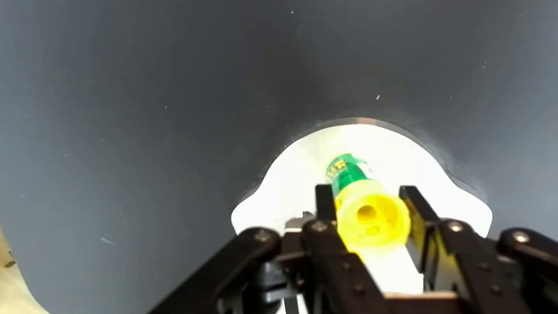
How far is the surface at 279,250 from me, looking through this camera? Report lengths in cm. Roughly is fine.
about 12cm
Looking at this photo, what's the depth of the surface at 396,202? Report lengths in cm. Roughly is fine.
about 15cm
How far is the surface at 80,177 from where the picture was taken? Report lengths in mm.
about 348mm
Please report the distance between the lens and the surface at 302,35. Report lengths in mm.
about 260mm
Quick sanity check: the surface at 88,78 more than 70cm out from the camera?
nope
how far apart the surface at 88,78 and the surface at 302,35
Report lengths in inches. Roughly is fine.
about 7in
